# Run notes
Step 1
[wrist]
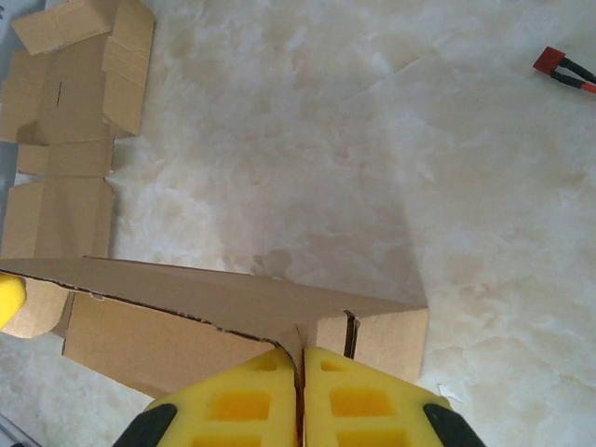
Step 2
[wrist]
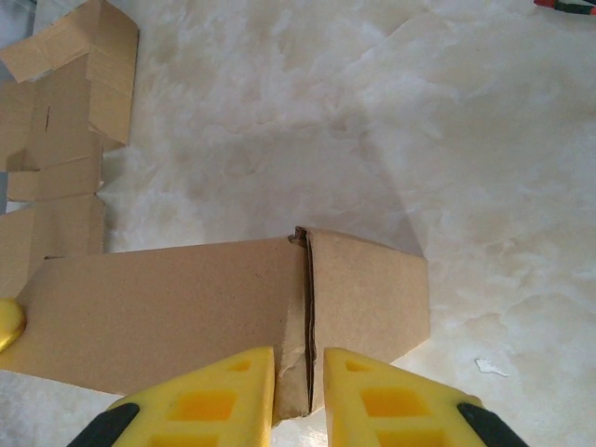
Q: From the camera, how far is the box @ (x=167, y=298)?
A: 0.123 metres.
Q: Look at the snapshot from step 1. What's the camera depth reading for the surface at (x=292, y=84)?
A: 0.327 metres.
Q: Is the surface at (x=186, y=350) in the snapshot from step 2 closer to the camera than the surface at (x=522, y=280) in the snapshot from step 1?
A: Yes.
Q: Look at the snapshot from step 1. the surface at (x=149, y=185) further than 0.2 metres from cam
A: Yes.
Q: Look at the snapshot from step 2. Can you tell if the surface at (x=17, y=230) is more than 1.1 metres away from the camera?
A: No.
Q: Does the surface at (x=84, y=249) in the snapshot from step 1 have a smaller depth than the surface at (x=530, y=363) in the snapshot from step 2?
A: No.
